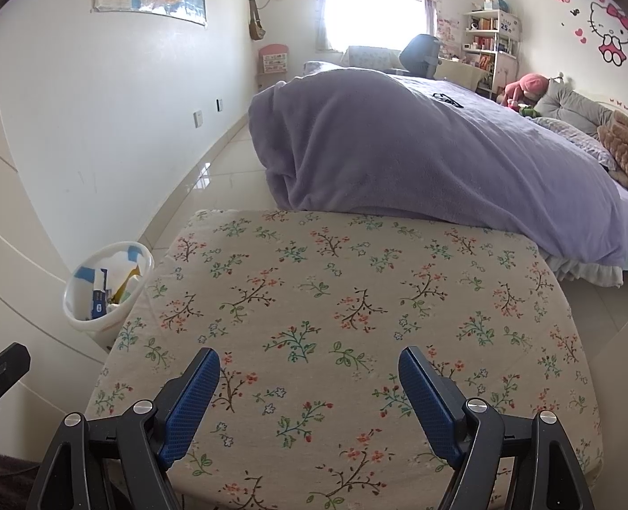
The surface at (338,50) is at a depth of 2440 millimeters.
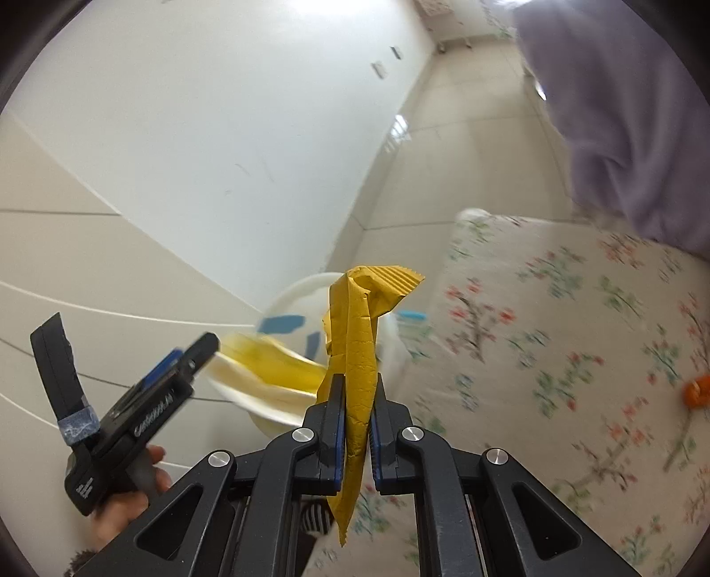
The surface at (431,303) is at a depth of 206 millimeters.
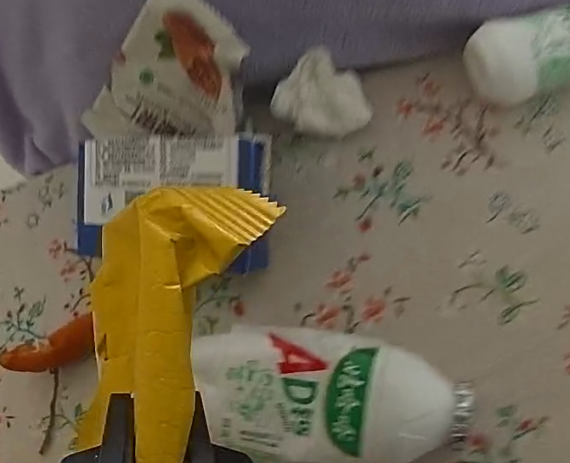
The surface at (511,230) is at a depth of 213 millimeters.
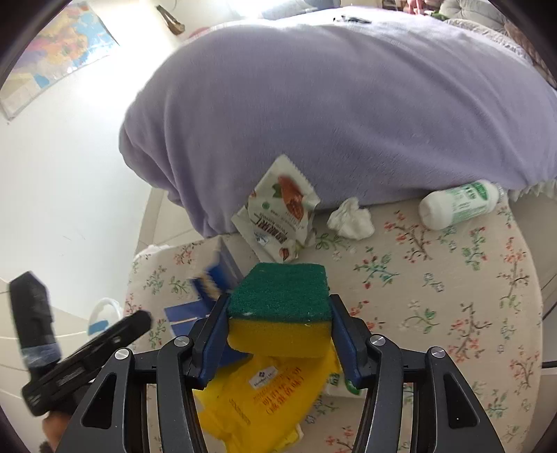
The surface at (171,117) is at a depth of 172 millimeters.
